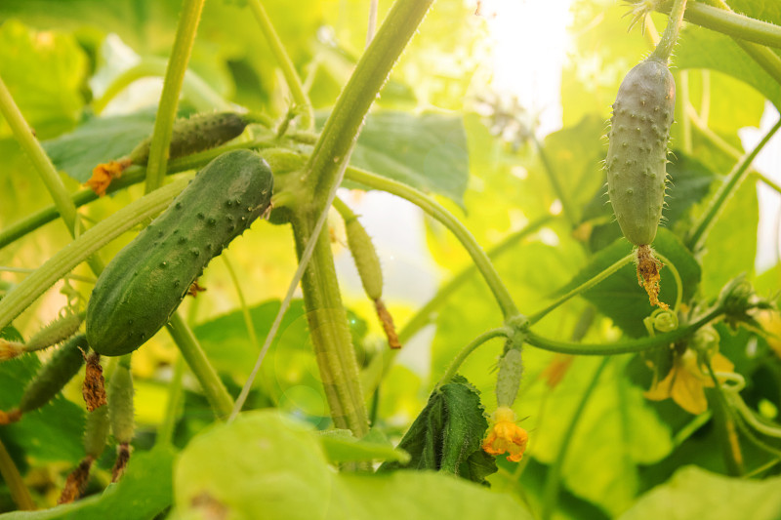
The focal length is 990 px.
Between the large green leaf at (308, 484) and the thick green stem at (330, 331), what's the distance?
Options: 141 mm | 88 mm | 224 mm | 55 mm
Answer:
141 mm
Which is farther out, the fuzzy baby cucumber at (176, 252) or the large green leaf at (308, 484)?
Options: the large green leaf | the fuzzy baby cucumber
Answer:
the fuzzy baby cucumber
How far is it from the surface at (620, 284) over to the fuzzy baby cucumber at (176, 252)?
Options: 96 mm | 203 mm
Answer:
203 mm
